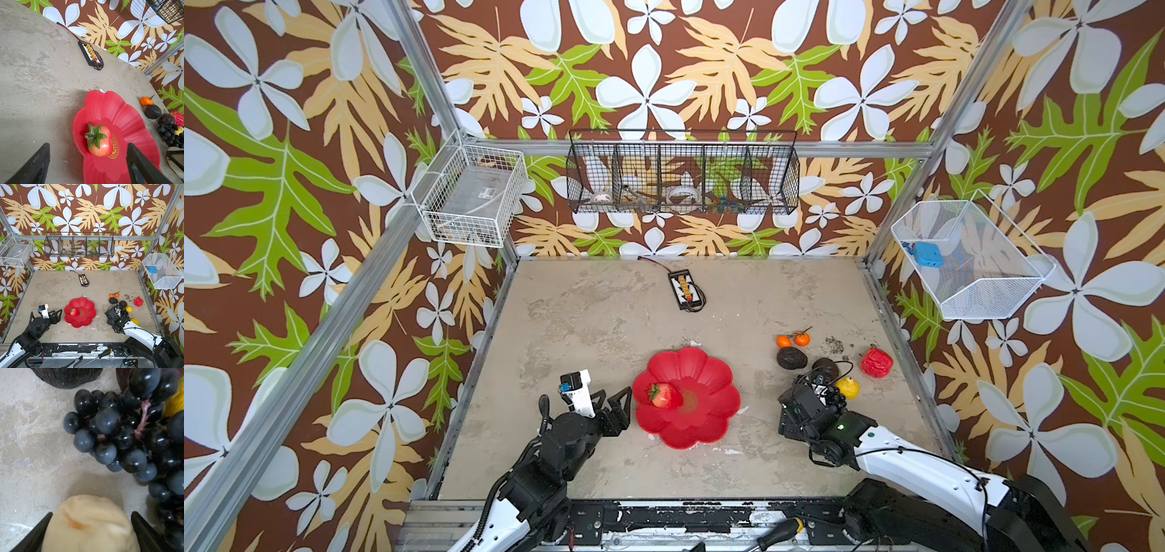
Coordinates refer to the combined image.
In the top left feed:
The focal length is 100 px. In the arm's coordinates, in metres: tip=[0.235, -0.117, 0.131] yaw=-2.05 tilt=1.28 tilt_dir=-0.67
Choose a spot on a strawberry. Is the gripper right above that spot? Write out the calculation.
Strawberry: at (102, 143)
Spot straight below the gripper: (47, 171)
Gap right in the picture ≈ 0.080 m
Gap up in the picture ≈ 0.039 m
Picture right, in the arm's axes = (cos(yaw), sin(yaw)) = (cos(-2.05), sin(-2.05)) = (-0.461, -0.887)
Picture up, in the arm's axes = (-sin(yaw), cos(yaw)) = (0.887, -0.461)
Move = gap right × picture right + gap up × picture up = 0.080 × (-0.461, -0.887) + 0.039 × (0.887, -0.461) = (-0.002, -0.089) m
Goal = tip + move = (0.235, -0.117) + (-0.002, -0.089) = (0.233, -0.206) m
Distance to move = √((-0.002)² + (-0.089)²) = 0.089 m
Lined up (within 0.02 m)? 0.089 ≥ 0.02, so no
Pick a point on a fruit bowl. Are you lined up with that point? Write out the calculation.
Fruit bowl: at (117, 111)
Spot straight below the gripper: (47, 171)
Gap right in the picture ≈ 0.170 m
Gap up in the picture ≈ 0.149 m
Picture right, in the arm's axes = (cos(yaw), sin(yaw)) = (cos(-2.05), sin(-2.05)) = (-0.461, -0.887)
Picture up, in the arm's axes = (-sin(yaw), cos(yaw)) = (0.887, -0.461)
Move = gap right × picture right + gap up × picture up = 0.170 × (-0.461, -0.887) + 0.149 × (0.887, -0.461) = (0.054, -0.219) m
Goal = tip + move = (0.235, -0.117) + (0.054, -0.219) = (0.289, -0.336) m
Distance to move = √(0.054² + (-0.219)²) = 0.226 m
Lined up (within 0.02 m)? 0.226 ≥ 0.02, so no
